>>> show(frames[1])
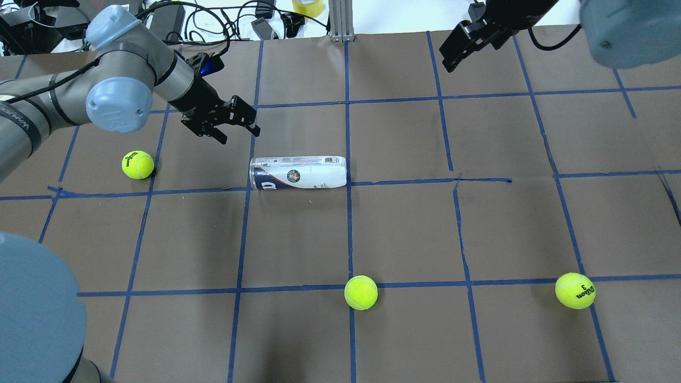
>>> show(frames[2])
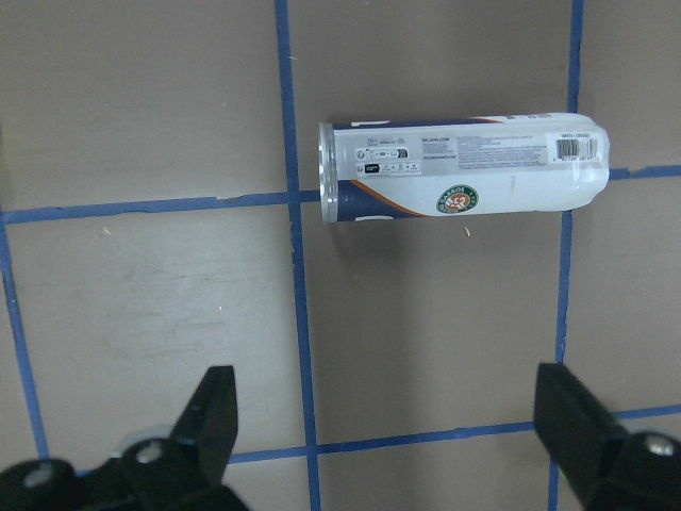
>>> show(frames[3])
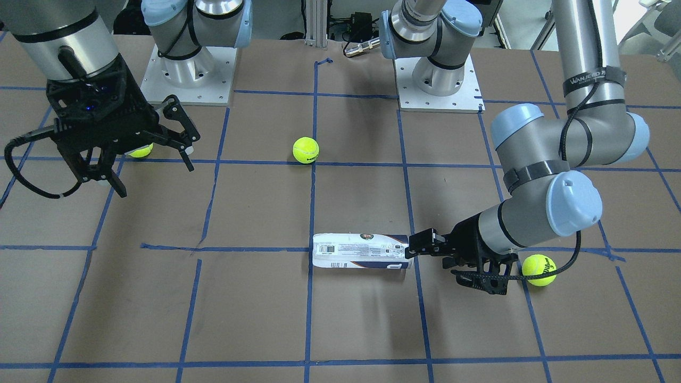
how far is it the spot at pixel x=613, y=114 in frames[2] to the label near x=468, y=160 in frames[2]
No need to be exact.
0.14 m
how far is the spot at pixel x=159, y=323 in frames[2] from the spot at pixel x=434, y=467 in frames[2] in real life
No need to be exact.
0.27 m
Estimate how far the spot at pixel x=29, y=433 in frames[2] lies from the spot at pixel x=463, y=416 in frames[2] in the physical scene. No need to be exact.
0.36 m
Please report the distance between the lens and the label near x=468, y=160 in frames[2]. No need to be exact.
0.31 m
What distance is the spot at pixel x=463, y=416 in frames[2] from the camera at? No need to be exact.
0.42 m
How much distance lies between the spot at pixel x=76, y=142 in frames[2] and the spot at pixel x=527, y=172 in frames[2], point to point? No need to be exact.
0.32 m
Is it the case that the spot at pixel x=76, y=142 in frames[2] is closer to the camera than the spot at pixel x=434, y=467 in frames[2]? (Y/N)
Y
